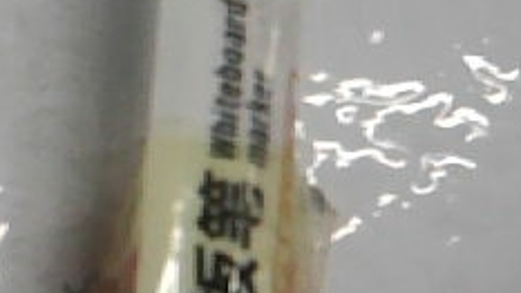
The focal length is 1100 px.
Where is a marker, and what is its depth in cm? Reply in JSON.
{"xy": [220, 175], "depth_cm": 9.4}
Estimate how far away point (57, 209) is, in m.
0.12
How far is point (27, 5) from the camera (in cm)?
11.4
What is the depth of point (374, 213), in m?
0.15
